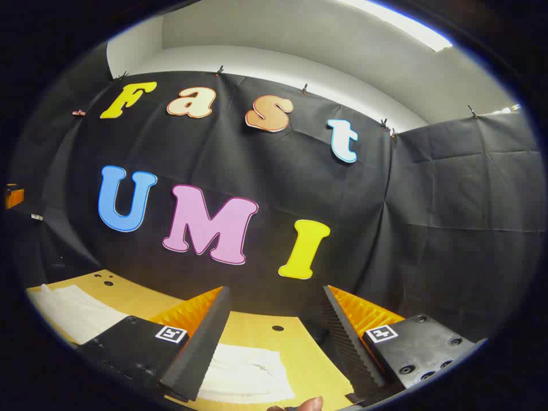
can see the table = yes
the spot at x=193, y=269 z-depth = 74 centimeters
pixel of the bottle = no bottle in this image
